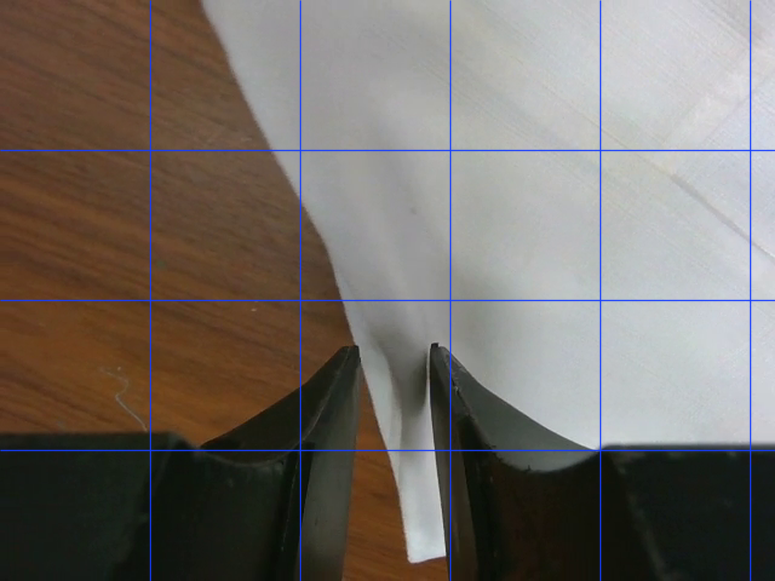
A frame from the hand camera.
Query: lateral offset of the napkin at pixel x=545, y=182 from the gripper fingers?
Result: right by 4.6 centimeters
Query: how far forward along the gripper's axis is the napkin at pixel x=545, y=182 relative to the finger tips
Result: 3.8 centimeters
